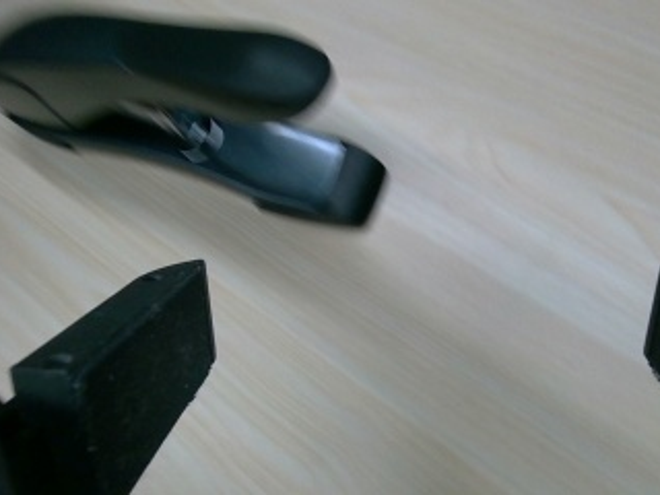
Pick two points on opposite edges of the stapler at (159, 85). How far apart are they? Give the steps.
True span ≈ 18.1 cm
Opposite edges: (1, 37), (361, 148)
Apparent span = √((361 − 1)² + (148 − 37)²) = 377 px
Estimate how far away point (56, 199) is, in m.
0.264
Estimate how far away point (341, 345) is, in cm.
21.9
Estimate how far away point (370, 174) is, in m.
0.237
